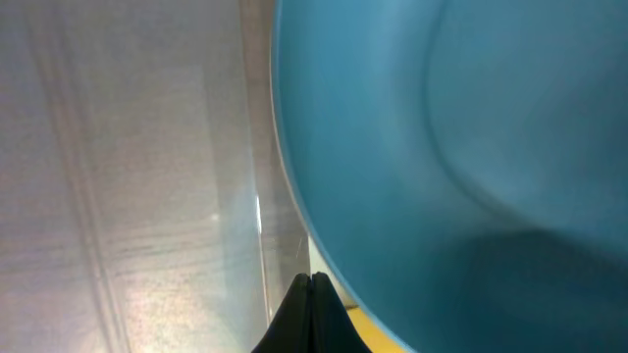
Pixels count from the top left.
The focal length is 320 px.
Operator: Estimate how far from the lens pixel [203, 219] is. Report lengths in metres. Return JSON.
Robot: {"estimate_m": 0.170}
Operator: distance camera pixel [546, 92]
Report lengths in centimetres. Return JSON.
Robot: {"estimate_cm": 12.3}
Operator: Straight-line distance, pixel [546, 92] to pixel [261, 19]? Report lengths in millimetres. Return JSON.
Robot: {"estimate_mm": 121}
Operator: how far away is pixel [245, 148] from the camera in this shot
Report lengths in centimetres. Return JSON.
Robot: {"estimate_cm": 15.7}
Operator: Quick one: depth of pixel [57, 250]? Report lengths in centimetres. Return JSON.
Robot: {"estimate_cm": 18.5}
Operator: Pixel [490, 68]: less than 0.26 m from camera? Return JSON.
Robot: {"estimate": true}
